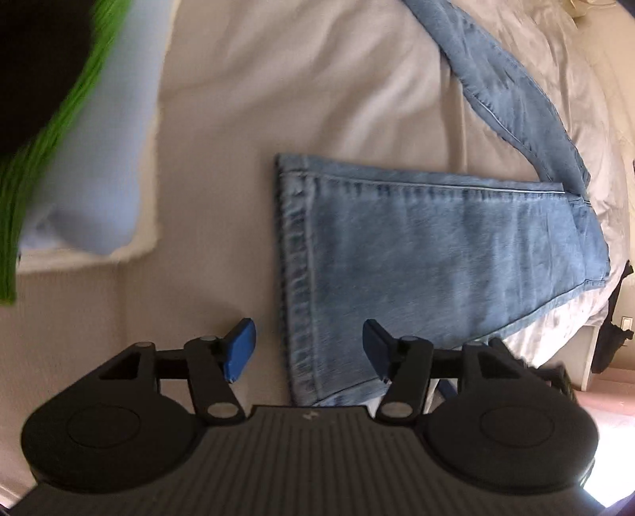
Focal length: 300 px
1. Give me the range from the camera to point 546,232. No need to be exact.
34 cm
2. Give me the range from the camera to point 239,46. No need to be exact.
15 cm
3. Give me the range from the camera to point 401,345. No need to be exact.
10 cm
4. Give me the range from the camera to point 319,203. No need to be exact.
18 cm
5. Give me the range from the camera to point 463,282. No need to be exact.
24 cm
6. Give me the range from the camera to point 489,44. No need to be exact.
29 cm
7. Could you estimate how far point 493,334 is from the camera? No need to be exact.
27 cm
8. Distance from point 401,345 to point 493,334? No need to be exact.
25 cm
